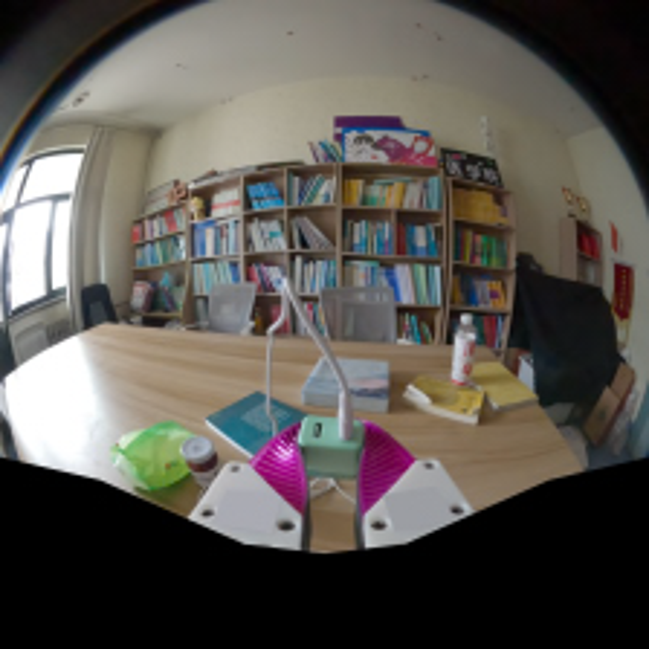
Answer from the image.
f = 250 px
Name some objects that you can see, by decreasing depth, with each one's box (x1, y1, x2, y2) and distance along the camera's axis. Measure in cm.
1. wooden bookshelf: [130, 200, 194, 327]; 222.4 cm
2. gray mesh chair: [209, 281, 258, 333]; 196.1 cm
3. wooden bookshelf: [188, 162, 446, 345]; 184.7 cm
4. wooden bookshelf: [443, 177, 516, 356]; 150.8 cm
5. gray mesh chair: [319, 287, 397, 342]; 146.6 cm
6. teal book: [301, 356, 391, 411]; 61.2 cm
7. plastic bottle: [452, 313, 478, 385]; 58.6 cm
8. yellow book: [472, 362, 539, 411]; 56.2 cm
9. yellow book: [403, 374, 484, 423]; 55.5 cm
10. teal book: [206, 391, 307, 458]; 48.8 cm
11. green plastic bag: [110, 420, 194, 490]; 30.9 cm
12. plastic bottle: [180, 437, 217, 490]; 30.8 cm

